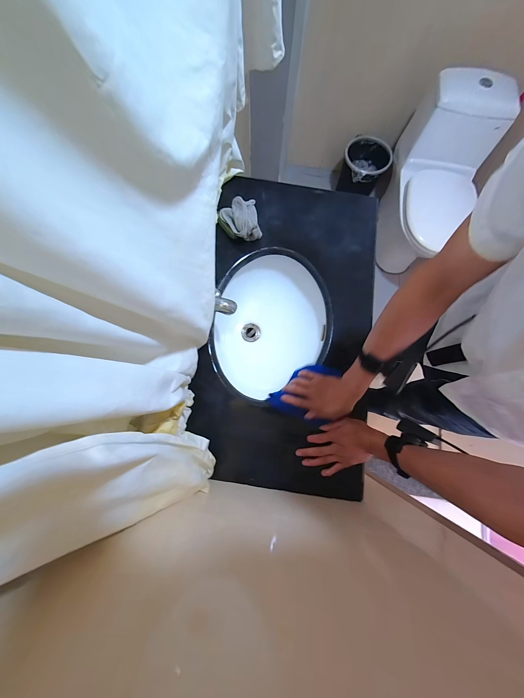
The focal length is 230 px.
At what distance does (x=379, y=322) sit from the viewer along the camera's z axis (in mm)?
418

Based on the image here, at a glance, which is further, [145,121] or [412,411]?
[412,411]

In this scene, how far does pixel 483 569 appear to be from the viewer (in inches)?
18.03

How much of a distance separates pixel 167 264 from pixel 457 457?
19.64 inches

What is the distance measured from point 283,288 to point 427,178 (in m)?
1.186

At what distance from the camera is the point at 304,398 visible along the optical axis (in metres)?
0.527

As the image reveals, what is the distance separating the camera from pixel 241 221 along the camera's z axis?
597 mm

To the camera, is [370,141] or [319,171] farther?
[319,171]

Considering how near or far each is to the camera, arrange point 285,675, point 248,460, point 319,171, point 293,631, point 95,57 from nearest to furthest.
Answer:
1. point 95,57
2. point 285,675
3. point 293,631
4. point 248,460
5. point 319,171

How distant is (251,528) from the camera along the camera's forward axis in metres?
0.535

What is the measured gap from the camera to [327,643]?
1.135 ft

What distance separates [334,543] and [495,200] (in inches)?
25.39

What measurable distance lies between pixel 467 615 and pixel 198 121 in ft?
2.810

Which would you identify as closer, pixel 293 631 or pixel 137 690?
pixel 137 690

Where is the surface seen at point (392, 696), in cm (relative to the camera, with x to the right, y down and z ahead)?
(16.8, 44.8, 29.7)

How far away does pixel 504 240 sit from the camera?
8.67 inches

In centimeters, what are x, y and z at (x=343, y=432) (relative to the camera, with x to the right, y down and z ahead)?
(18.1, 18.4, 51.2)

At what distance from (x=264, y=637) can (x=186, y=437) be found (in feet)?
1.063

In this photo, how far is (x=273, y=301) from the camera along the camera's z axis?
30.37 inches

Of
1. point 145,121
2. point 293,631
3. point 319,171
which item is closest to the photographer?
point 145,121

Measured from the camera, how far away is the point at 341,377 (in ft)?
1.708

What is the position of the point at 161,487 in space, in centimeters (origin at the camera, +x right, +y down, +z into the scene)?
(-12.9, 17.8, 29.7)

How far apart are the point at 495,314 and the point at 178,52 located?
0.439 metres
